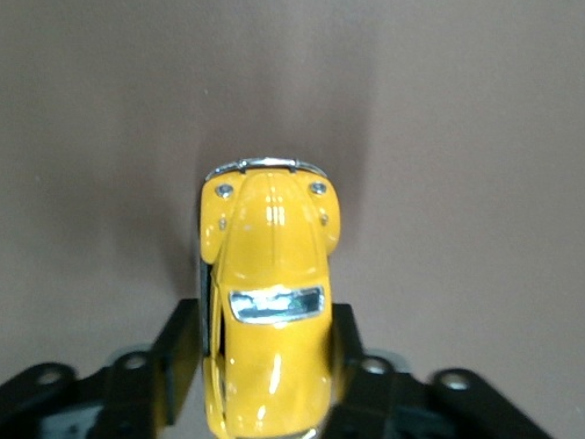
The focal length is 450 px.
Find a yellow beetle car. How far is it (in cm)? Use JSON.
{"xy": [268, 224], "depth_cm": 13.2}
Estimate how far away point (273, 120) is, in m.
0.16
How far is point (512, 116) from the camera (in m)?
0.17
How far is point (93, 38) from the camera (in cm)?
14.4
